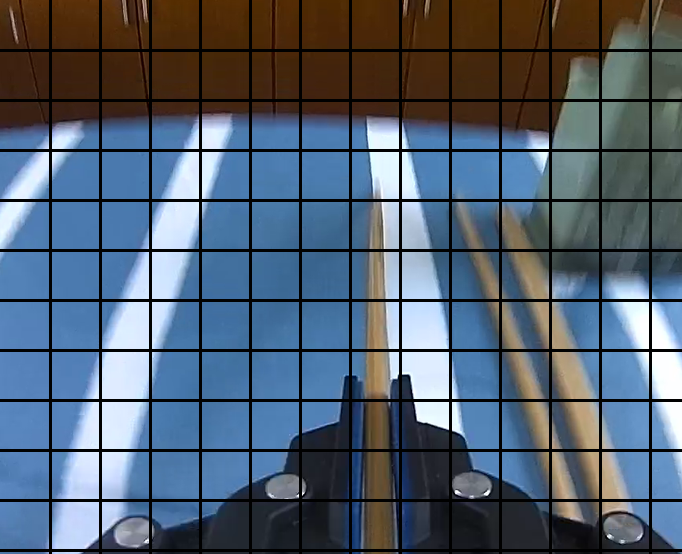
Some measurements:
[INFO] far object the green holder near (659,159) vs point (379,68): point (379,68)
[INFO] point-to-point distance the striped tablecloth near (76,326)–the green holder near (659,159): 12 in
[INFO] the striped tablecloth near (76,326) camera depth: 9 in
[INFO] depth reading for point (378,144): 14 in
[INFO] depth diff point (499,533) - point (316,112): -53 in
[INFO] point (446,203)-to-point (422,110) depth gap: 44 in
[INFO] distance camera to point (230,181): 12 in
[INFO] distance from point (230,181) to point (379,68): 46 in
